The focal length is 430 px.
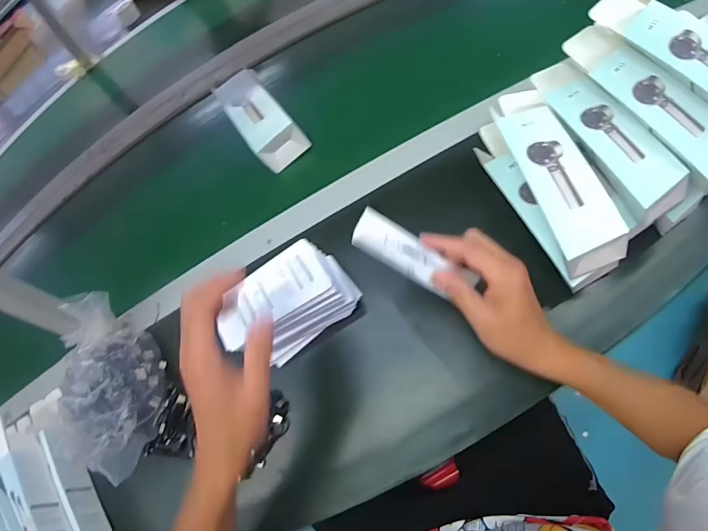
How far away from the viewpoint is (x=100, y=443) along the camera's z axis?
409 millimetres

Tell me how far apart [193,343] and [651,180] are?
390 millimetres

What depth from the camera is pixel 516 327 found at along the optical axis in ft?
1.046

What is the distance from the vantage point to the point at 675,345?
945 mm

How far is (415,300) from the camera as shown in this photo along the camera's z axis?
45.8 centimetres

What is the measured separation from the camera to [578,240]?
31.2cm

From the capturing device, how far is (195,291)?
28.1 cm

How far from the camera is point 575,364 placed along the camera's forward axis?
12.22 inches

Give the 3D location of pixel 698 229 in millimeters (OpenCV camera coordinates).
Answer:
(411, -33, 396)

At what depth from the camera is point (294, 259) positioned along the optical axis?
0.416 metres

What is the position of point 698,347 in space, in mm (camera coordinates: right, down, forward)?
(866, 240, 830)

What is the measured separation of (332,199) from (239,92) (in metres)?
0.218

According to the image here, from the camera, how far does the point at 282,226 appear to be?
0.523m

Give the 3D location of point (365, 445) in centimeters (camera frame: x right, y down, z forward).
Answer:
(0.8, 20.4, 45.8)
